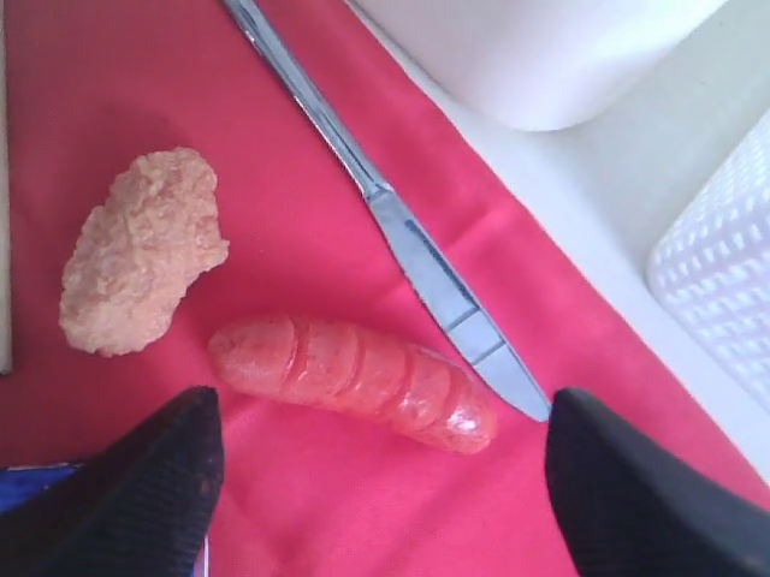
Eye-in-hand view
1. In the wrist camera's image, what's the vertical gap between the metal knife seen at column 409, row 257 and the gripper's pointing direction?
1 millimetre up.
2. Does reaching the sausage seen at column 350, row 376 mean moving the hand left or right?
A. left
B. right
A
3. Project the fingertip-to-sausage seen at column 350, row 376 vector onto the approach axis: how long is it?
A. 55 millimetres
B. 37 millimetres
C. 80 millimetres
A
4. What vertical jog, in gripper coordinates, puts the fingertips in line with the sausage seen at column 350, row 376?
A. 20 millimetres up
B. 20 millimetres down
B
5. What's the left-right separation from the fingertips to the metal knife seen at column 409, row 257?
9 millimetres right.
